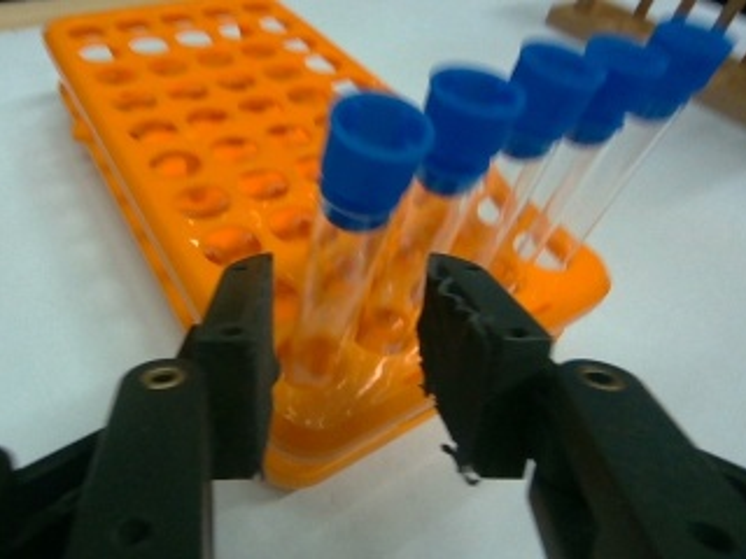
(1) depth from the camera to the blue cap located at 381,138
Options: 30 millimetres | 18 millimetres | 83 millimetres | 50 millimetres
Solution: 83 millimetres
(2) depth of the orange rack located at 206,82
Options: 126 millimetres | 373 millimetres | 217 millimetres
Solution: 217 millimetres
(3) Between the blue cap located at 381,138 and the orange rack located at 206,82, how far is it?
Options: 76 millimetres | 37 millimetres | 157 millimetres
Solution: 157 millimetres
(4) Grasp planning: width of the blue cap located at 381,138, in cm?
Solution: 1.4 centimetres
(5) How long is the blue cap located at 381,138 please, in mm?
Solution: 22 millimetres
